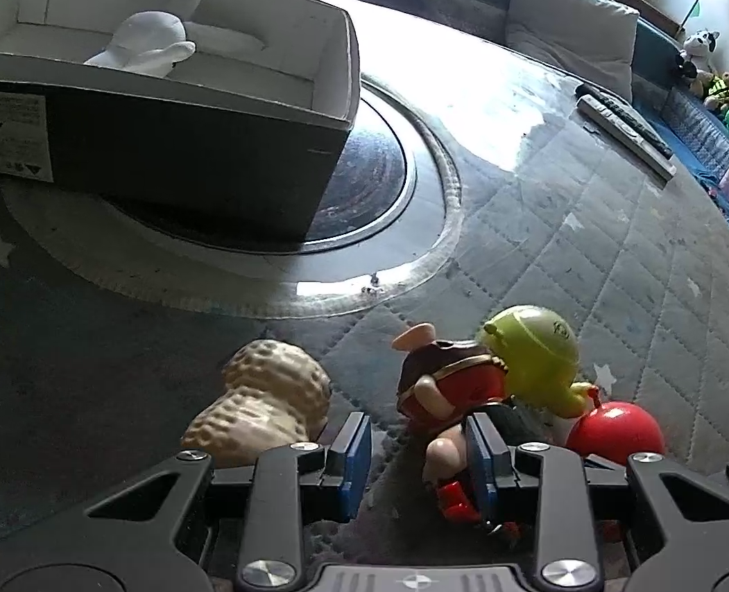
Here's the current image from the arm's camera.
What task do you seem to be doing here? Putting small toys into a box
Report the depth value at the quilted tabletop @ 659,258. Answer in a sentence. The quilted tabletop @ 659,258 appears at a camera distance of 0.409m.
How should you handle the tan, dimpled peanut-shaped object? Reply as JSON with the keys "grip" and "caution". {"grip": "close the jaws gently around its narrow middle", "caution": "avoid squeezing hard, as it may be hollow or soft"}
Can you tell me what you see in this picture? A gripper is over a grey quilted surface with a peanut-shaped object, a small figure, a yellow-green toy and a round red item, with an open box holding something white behind them.
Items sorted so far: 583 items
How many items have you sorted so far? I have sorted 583 items so far.
What's the camera depth reading for the box @ 139,141? Answer in a sentence. The scene depth at the box @ 139,141 is 0.215m.
Please determine whether the surface at 175,30 is closer to the camera than the peanut @ 263,404. Return a boolean. False
i need the depth for the surface at 687,147
Answer in a sentence. From where the picture was taken, the surface at 687,147 is about 1.865m away.
